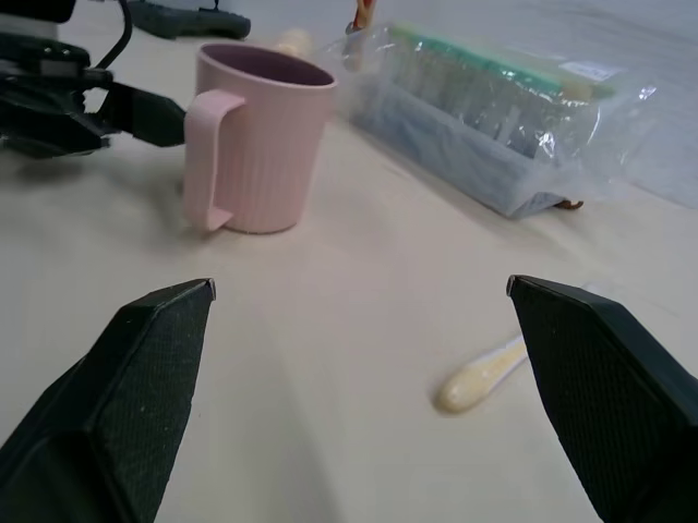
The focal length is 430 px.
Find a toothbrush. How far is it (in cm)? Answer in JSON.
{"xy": [476, 380], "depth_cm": 21.5}
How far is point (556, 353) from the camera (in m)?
0.082
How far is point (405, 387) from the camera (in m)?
0.204
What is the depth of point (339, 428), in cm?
17.6
